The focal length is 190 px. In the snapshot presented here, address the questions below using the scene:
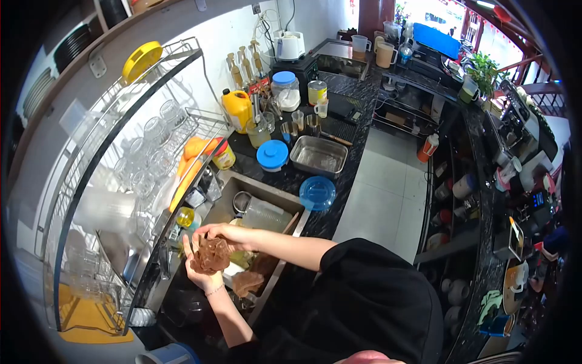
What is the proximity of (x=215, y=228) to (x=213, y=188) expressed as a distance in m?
0.48

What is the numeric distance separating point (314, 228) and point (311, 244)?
0.27 meters

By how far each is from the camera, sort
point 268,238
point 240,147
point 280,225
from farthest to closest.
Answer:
point 240,147, point 280,225, point 268,238

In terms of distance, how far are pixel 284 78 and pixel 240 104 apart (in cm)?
25.9

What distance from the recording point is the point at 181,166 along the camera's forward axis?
46.8cm

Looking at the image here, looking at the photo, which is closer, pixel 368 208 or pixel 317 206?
pixel 317 206

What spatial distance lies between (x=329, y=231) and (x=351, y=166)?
0.29 metres

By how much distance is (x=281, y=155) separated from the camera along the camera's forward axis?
2.446ft

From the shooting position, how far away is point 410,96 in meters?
1.49

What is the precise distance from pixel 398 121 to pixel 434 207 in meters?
0.95

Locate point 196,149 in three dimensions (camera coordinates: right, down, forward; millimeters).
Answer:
(-262, -102, 458)

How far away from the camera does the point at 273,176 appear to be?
84.7 cm

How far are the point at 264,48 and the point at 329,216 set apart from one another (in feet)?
3.25

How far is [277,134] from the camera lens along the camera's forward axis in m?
0.91

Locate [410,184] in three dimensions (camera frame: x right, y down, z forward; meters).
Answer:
(1.202, -0.019, 1.618)

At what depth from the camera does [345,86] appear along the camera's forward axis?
1.06 meters

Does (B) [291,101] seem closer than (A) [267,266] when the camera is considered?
No

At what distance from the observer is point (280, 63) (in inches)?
35.09

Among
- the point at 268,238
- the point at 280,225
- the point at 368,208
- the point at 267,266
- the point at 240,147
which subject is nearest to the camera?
the point at 268,238

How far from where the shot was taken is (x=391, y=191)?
1606 mm

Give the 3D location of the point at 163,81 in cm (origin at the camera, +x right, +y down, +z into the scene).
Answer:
(-25.3, -20.5, 25.6)

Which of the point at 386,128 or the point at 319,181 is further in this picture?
the point at 386,128

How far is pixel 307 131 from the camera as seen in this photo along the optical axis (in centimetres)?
80.5
